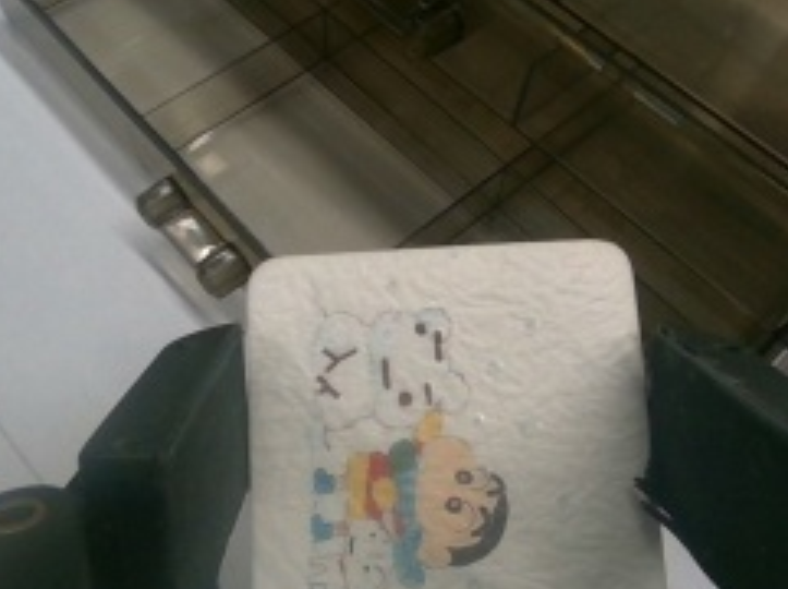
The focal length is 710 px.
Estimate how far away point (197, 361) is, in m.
0.083
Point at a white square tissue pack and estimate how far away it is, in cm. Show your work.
Position in the image: (459, 538)
Opposite edges: (251, 459), (646, 439)
Size in the image = √((646 − 251)² + (459 − 439)²) = 396 px
Actual size ≈ 4.9 cm
Distance = focal length × actual size ÷ size in the image = 710 × 4.9 ÷ 396 = 8.8 cm
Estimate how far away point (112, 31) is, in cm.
21.7
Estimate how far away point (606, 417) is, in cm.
8.8
